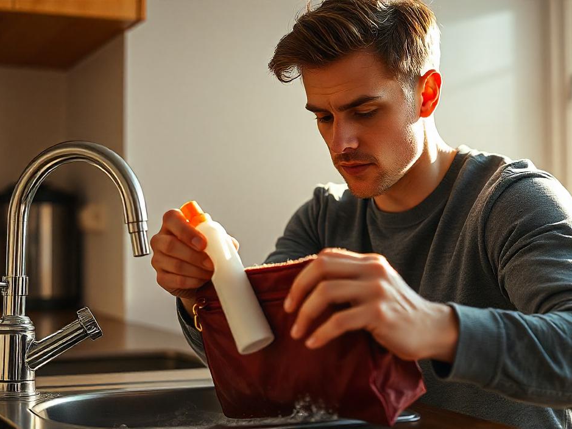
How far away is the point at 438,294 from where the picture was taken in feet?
4.41

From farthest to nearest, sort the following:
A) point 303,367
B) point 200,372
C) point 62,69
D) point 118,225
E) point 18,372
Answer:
point 62,69 → point 118,225 → point 200,372 → point 18,372 → point 303,367

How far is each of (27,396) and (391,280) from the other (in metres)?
0.54

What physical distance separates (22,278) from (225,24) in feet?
4.03

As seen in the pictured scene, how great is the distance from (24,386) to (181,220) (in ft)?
1.04

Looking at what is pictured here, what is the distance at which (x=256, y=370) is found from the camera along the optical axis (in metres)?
0.90

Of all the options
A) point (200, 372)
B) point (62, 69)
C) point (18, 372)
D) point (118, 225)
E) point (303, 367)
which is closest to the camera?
point (303, 367)

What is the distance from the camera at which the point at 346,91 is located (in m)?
1.27

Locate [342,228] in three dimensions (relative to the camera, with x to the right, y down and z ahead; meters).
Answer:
(0.10, 0.03, 1.61)

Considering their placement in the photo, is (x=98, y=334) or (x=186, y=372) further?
(x=186, y=372)

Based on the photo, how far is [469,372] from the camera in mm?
815

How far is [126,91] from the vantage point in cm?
207

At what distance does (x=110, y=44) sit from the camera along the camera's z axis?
219 cm

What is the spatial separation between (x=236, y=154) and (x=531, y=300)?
1.27 metres

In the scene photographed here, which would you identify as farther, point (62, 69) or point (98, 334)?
point (62, 69)

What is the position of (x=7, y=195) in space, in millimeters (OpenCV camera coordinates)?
(-773, -52, 2410)

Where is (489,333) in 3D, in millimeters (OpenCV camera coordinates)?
(195, 114, 825)

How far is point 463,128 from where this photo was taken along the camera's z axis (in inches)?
97.2

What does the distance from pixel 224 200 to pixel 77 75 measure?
65 centimetres

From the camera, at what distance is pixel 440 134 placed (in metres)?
2.45

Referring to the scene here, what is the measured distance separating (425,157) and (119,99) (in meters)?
0.93

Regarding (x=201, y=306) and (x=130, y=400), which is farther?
(x=130, y=400)

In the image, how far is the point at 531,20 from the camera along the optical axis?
2582 millimetres
